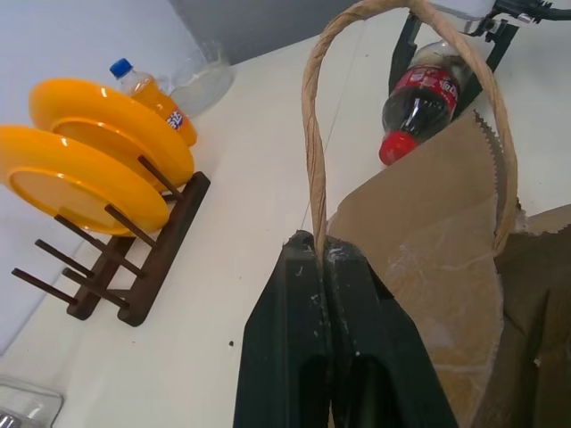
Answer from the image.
(1) Identify the one closer to the camera: the surface at (114, 193) or the surface at (344, 267).
Solution: The surface at (344, 267) is the nearer one.
(2) Identify the one closer to the camera: the surface at (69, 369) or the surface at (338, 314).
Solution: The surface at (338, 314) is the nearer one.
(3) Identify the one closer to the camera: the surface at (405, 96) or the surface at (96, 332).
Solution: The surface at (405, 96) is the nearer one.
